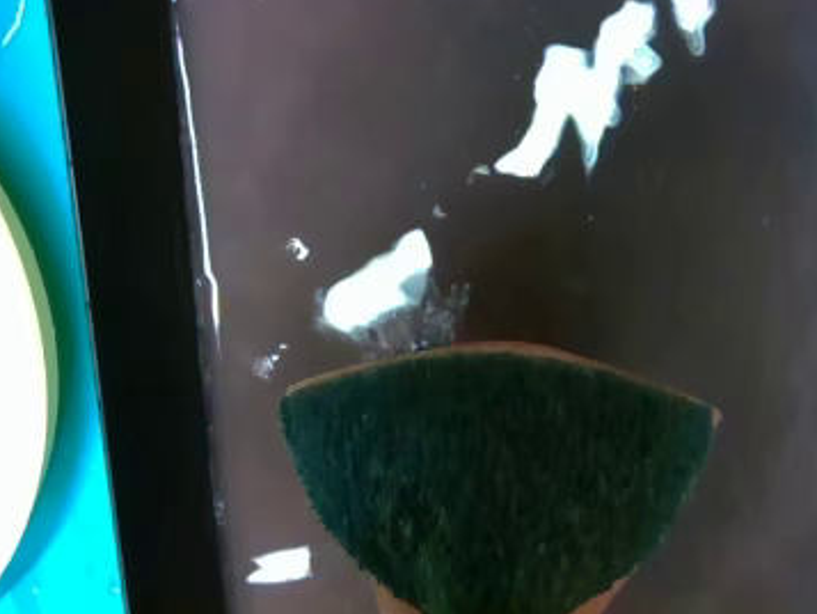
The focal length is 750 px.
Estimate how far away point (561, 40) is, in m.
0.170
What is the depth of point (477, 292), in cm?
18.3
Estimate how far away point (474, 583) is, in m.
0.081
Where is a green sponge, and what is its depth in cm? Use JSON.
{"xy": [500, 459], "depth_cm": 8.6}
